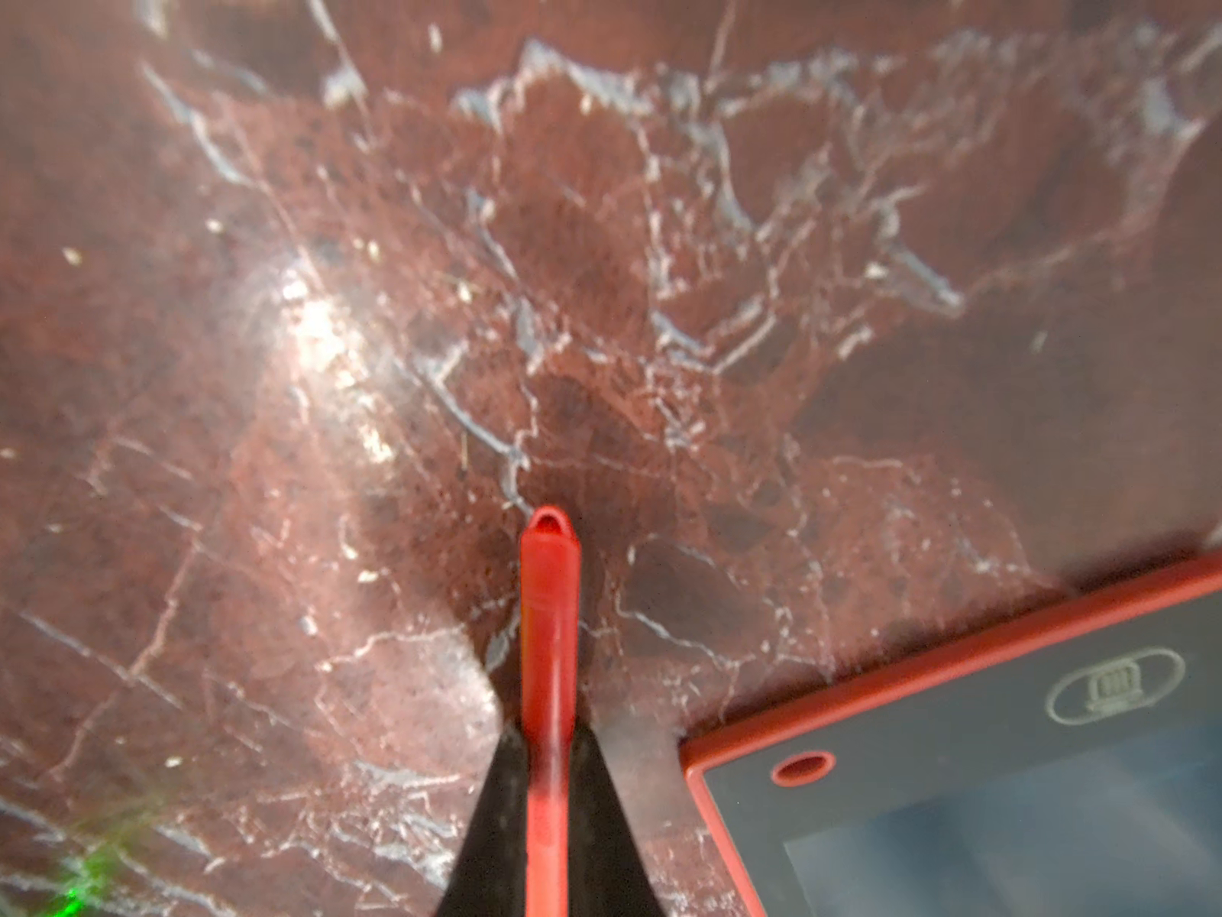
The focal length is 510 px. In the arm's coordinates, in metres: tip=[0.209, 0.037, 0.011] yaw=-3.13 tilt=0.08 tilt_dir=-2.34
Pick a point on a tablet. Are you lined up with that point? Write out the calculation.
Tablet: pixel (1048, 769)
Spot straight below the gripper: (545, 745)
Offset right in the picture ≈ 0.092 m
Offset up in the picture ≈ -0.003 m
Picture right, in the arm's axes = (cos(yaw), sin(yaw)) = (cos(-3.13), sin(-3.13)) = (-1.000, -0.012)
Picture up, in the arm's axes = (-sin(yaw), cos(yaw)) = (0.012, -1.000)
Move = offset right × picture right + offset up × picture up = 0.092 × (-1.000, -0.012) + (-0.003) × (0.012, -1.000) = (-0.092, 0.002) m
Target = tip + move = (0.209, 0.037) + (-0.092, 0.002) = (0.117, 0.039) m
Distance to move = √((-0.092)² + 0.002²) = 0.092 m
Lined up (within 0.02 m)? 0.092 ≥ 0.02, so no
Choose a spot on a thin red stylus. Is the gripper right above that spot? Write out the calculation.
Thin red stylus: pixel (549, 542)
Spot straight below the gripper: (545, 745)
Offset right in the picture ≈ 0.000 m
Offset up in the picture ≈ 0.043 m
Picture right, in the arm's axes = (cos(yaw), sin(yaw)) = (cos(-3.13), sin(-3.13)) = (-1.000, -0.012)
Picture up, in the arm's axes = (-sin(yaw), cos(yaw)) = (0.012, -1.000)
Move = offset right × picture right + offset up × picture up = 0.000 × (-1.000, -0.012) + 0.043 × (0.012, -1.000) = (0.001, -0.043) m
Target = tip + move = (0.209, 0.037) + (0.001, -0.043) = (0.210, -0.006) m
Distance to move = √(0.001² + (-0.043)²) = 0.043 m
Lined up (within 0.02 m)? 0.043 ≥ 0.02, so no
